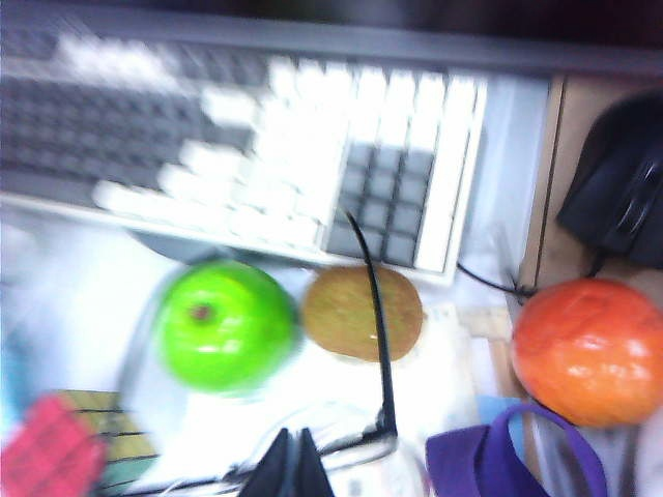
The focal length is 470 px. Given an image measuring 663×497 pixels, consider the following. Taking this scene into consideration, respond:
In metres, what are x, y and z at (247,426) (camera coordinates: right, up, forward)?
(-0.056, -0.111, 0.293)

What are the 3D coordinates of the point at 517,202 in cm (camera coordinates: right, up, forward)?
(12.3, 3.1, 32.4)

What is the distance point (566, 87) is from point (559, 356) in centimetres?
19.5

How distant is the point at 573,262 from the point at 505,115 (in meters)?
0.127

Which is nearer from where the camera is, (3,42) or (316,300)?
(316,300)

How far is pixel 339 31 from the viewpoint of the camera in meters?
0.164

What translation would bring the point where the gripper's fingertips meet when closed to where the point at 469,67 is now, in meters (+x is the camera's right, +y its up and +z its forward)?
(0.056, 0.101, 0.074)

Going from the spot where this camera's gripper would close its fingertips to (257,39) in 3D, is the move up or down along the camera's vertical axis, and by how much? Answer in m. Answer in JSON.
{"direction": "up", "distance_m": 0.114}

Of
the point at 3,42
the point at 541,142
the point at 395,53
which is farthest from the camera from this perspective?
the point at 3,42

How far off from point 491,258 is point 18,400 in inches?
12.56

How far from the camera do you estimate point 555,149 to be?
31.0 cm

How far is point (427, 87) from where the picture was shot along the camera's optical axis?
30.1cm

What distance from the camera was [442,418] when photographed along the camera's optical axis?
27.5 centimetres

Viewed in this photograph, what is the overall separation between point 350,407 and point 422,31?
21.2 cm

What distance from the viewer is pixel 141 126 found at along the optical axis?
1.088ft

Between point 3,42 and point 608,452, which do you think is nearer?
point 608,452

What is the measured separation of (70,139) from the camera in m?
0.338

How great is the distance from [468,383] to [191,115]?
0.253 metres

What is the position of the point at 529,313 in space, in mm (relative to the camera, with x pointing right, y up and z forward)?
(100, -35, 247)

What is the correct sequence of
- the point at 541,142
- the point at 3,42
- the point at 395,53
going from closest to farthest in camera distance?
the point at 395,53
the point at 541,142
the point at 3,42

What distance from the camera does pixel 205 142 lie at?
0.322m

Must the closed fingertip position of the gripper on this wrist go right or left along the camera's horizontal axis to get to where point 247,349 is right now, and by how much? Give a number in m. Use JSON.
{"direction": "left", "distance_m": 0.039}

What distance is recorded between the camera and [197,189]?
316 mm

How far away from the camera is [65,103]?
1.133 feet

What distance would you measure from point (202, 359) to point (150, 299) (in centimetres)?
11.0

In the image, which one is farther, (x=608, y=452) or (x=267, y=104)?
(x=267, y=104)

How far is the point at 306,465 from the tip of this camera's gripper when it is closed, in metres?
0.013
